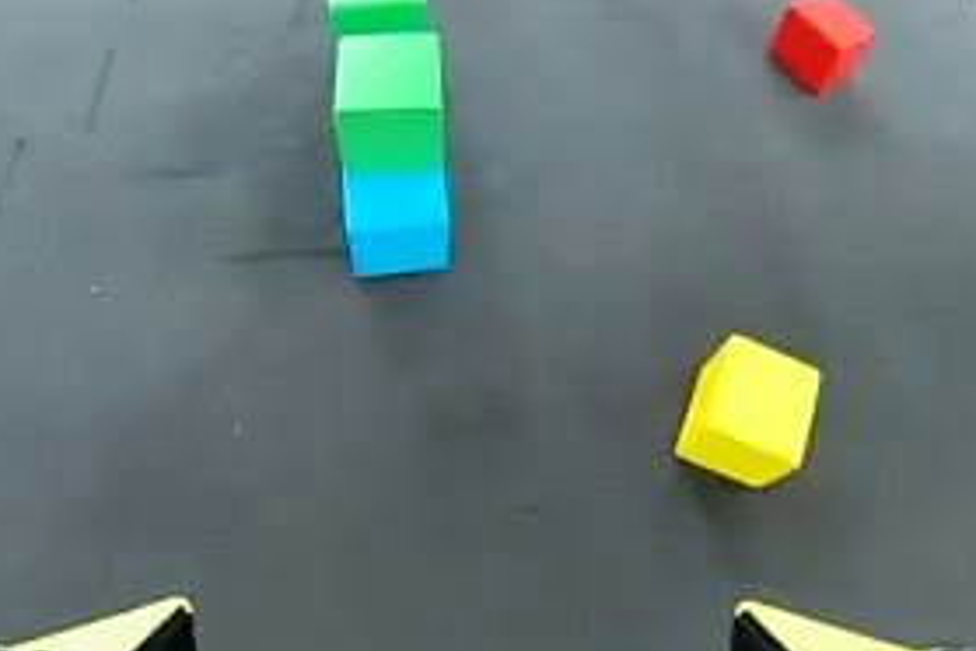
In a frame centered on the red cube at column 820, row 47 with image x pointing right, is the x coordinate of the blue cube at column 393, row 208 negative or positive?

negative

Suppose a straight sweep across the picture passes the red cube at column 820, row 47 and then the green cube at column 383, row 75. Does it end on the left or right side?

left

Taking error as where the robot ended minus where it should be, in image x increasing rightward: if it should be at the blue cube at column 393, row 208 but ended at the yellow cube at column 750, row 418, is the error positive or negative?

positive

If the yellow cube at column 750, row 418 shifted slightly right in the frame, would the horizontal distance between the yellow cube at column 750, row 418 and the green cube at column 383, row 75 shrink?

no

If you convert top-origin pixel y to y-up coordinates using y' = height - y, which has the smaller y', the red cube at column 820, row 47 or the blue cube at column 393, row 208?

the blue cube

